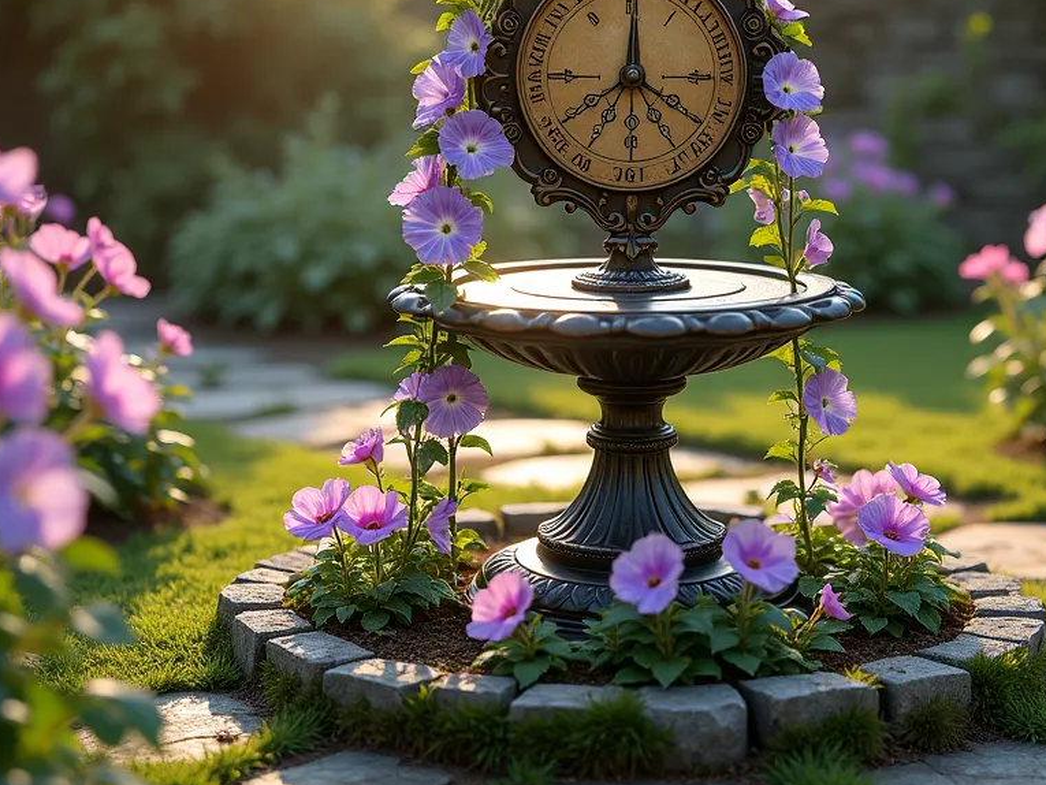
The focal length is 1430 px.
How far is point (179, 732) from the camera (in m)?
2.670
